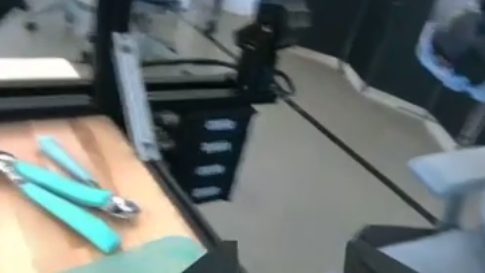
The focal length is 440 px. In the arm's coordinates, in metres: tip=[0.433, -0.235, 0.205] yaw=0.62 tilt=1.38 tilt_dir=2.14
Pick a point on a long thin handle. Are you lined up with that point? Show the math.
Long thin handle: at (54, 151)
Spot straight below the gripper: below the picture
Gap right in the picture ≈ -0.181 m
Gap up in the picture ≈ 0.325 m
Picture right, in the arm's axes = (cos(yaw), sin(yaw)) = (cos(0.62), sin(0.62)) = (0.814, 0.581)
Picture up, in the arm's axes = (-sin(yaw), cos(yaw)) = (-0.581, 0.814)
Move = gap right × picture right + gap up × picture up = -0.181 × (0.814, 0.581) + 0.325 × (-0.581, 0.814) = (-0.336, 0.159) m
New position = tip + move = (0.433, -0.235) + (-0.336, 0.159) = (0.097, -0.076) m
Length of the move = √((-0.336)² + 0.159²) = 0.372 m
Lined up (within 0.02 m)? 0.372 ≥ 0.02, so no
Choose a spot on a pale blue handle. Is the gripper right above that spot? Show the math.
Pale blue handle: at (90, 226)
Spot straight below the gripper: below the picture
Gap right in the picture ≈ -0.110 m
Gap up in the picture ≈ 0.219 m
Picture right, in the arm's axes = (cos(yaw), sin(yaw)) = (cos(0.62), sin(0.62)) = (0.814, 0.581)
Picture up, in the arm's axes = (-sin(yaw), cos(yaw)) = (-0.581, 0.814)
Move = gap right × picture right + gap up × picture up = -0.110 × (0.814, 0.581) + 0.219 × (-0.581, 0.814) = (-0.217, 0.114) m
New position = tip + move = (0.433, -0.235) + (-0.217, 0.114) = (0.216, -0.121) m
Length of the move = √((-0.217)² + 0.114²) = 0.245 m
Lined up (within 0.02 m)? 0.245 ≥ 0.02, so no
